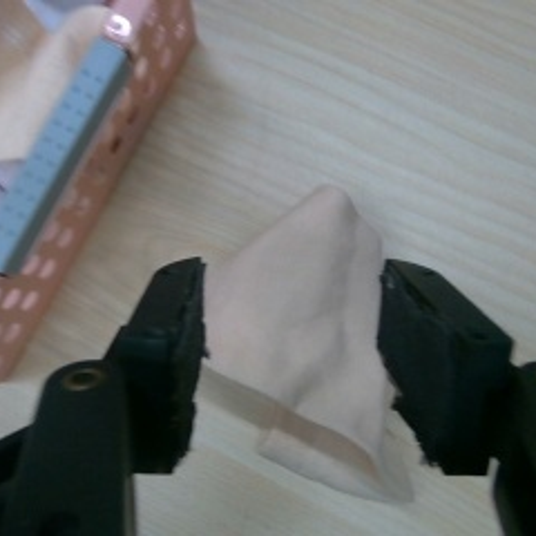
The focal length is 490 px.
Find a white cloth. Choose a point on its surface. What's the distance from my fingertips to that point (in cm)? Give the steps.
Where the fingertips would meet: pixel (287, 296), depth ≈ 11.2 cm
White cloth: pixel (293, 291), depth ≈ 20.4 cm
Ahead = object depth − fingertip depth = 20.4 − 11.2 = 9.2 cm
Right of the fingertips ≈ 1.0 cm
Down from the fingertips ≈ 0.3 cm
Total distance = √(ahead² + right² + down²) = √(9.2² + 1.0² + 0.3²) = 9.3 cm
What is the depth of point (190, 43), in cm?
23.1
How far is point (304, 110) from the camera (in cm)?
23.1
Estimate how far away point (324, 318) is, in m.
0.203
